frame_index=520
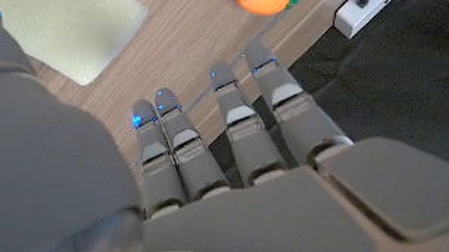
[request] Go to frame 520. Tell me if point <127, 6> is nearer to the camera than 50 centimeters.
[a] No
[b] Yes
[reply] b
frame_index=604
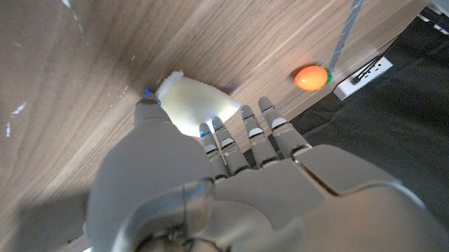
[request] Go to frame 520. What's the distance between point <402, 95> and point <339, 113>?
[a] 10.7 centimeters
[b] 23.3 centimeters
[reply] a
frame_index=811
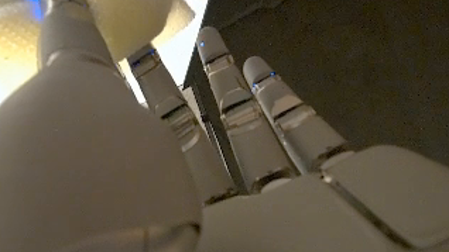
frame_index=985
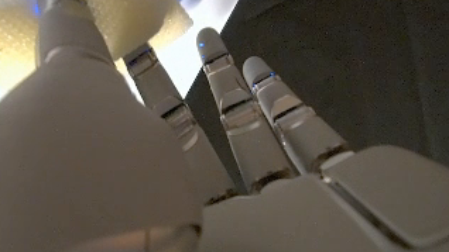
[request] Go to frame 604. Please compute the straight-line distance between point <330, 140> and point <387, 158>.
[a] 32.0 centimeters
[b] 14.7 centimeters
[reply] b
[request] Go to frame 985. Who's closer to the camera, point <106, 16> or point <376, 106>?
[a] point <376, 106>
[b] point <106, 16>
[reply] b
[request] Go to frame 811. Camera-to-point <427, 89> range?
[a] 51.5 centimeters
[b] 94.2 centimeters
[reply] a
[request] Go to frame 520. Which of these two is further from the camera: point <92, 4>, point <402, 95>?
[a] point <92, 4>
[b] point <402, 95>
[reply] b
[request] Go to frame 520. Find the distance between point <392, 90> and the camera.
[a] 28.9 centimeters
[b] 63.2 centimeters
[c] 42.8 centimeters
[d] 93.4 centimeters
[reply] b
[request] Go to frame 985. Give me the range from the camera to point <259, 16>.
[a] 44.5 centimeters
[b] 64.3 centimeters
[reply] b
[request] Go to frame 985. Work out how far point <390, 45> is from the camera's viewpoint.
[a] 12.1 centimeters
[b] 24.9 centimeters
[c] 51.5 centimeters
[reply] c
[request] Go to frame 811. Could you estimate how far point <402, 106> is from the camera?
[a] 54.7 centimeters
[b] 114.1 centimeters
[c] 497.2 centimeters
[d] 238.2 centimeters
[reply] a
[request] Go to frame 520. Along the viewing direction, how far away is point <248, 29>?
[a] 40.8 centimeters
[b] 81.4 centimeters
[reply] a
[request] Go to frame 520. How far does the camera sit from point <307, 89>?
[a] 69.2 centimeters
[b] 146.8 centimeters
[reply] a
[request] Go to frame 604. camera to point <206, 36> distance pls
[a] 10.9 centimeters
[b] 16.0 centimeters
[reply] a
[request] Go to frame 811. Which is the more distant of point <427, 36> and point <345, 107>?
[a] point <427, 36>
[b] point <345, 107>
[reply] b
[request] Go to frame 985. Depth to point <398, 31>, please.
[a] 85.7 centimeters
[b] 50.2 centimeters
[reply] b
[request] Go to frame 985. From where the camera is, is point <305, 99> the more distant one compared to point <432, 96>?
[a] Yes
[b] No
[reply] a
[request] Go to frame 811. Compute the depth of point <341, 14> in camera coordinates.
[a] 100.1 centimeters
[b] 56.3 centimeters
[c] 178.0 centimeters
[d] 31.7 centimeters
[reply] b
